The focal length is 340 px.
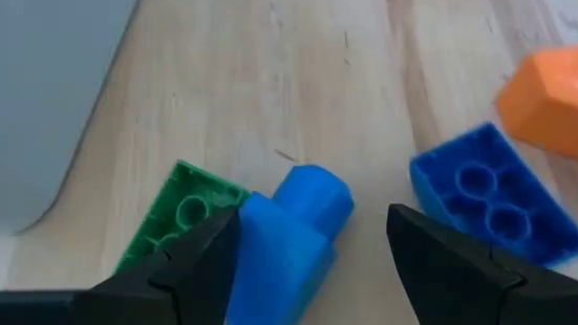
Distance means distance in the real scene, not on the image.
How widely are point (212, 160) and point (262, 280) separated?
0.07 m

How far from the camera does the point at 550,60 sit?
0.12 m

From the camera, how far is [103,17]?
0.18 meters

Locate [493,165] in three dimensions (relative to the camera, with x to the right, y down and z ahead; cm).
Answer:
(7.1, 0.1, 11.9)

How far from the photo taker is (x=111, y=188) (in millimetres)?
162

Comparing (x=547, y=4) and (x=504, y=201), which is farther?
(x=547, y=4)

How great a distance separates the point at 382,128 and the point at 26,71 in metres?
0.15

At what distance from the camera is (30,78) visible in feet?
0.45

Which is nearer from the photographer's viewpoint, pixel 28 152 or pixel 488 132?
pixel 488 132

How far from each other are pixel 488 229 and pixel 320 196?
55mm

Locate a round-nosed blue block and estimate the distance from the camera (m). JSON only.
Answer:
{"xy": [293, 232], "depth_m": 0.111}

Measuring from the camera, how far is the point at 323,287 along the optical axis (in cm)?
13.4

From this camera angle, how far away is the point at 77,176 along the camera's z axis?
16.6 cm

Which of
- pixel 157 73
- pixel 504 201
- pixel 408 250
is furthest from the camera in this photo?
pixel 157 73

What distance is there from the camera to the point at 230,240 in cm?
9.3

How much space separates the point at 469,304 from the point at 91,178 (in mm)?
166

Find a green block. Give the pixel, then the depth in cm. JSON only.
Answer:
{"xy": [177, 216], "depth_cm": 12.7}

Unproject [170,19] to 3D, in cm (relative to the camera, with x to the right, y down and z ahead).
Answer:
(-6.8, -8.3, 19.2)

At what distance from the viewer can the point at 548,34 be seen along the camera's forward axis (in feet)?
0.51

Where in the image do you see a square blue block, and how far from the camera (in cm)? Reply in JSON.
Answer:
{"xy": [497, 206], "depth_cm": 11.4}

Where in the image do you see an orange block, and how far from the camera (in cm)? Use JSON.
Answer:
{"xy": [560, 95], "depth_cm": 11.2}
